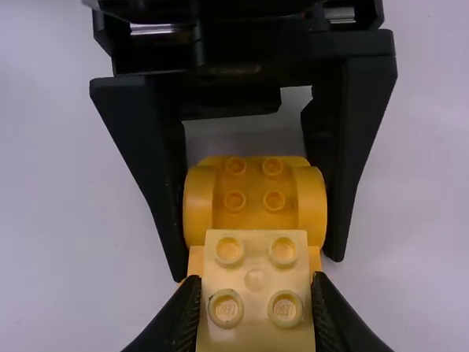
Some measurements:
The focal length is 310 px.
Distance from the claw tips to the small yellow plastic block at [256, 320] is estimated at 1.1 centimeters.
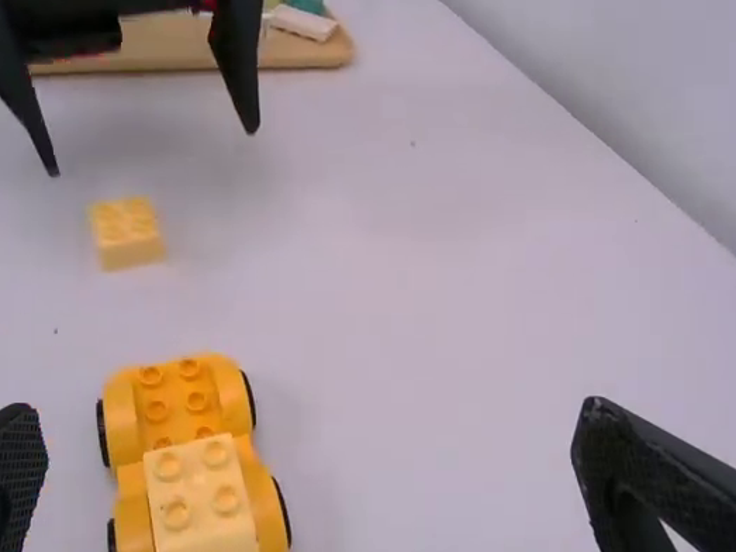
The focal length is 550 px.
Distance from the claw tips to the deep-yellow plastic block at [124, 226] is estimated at 22.4 centimeters.
